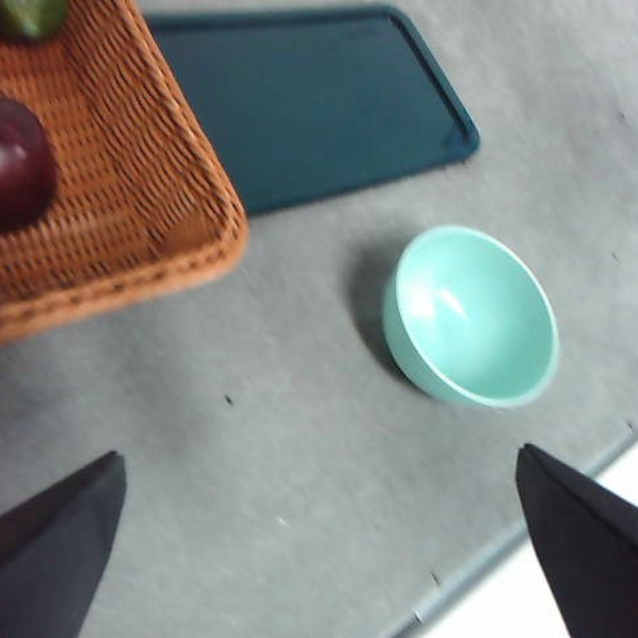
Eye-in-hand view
In this gripper-camera view, which is farther from the fingertips: the brown wicker basket located at <144, 222> or the dark green fruit located at <13, 25>?

The dark green fruit.

From the camera's view, to reach the bowl located at <471, 332>, which way must the brown wicker basket located at <144, 222> travel horizontally?

Right.

Would the fingertips stop short of the bowl located at <471, 332> with the gripper advancing 40 cm? Reply YES or NO.

NO.

